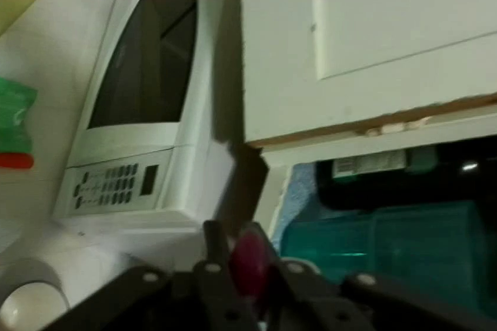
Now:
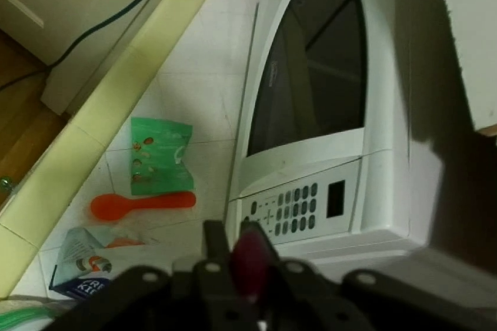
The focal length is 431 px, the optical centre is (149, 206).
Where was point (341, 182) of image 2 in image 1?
[155, 166]
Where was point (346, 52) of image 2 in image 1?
[180, 52]
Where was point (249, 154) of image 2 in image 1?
[90, 127]
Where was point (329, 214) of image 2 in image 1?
[142, 192]
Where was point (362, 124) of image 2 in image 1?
[178, 120]
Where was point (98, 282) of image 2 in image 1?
out of view
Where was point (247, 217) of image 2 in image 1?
[78, 185]
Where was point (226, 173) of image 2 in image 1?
[67, 141]
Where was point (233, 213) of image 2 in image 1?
[67, 179]
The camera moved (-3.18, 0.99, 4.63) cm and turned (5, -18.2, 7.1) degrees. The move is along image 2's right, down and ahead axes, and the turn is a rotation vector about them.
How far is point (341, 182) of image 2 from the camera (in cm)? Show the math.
Match in image 1: (155, 166)
Lens distortion: small
Corrected for the turn = (155, 166) rotated by (-5, 18.2, -7.1) degrees = (294, 193)
Parallax in x = 294 − 341 = -47 px
Pixels from centre = 294 − 149 = 145 px
Depth = (focal length × move right − pixels from centre × move ahead) / parallax = (431 × (-3.18) − 145 × 4.63) / (-47) = (-1370.58 − 671.35) / (-47) = -2041.93 / (-47) = 43.4 cm
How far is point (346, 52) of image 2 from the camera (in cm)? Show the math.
Match in image 1: (180, 52)
Lens distortion: small
Corrected for the turn = (180, 52) rotated by (-5, 18.2, -7.1) degrees = (304, 73)
Parallax in x = 304 − 346 = -42 px
Pixels from centre = 304 − 149 = 155 px
Depth = (focal length × move right − pixels from centre × move ahead) / parallax = (431 × (-3.18) − 155 × 4.63) / (-42) = (-1370.58 − 717.65) / (-42) = -2088.23 / (-42) = 49.7 cm
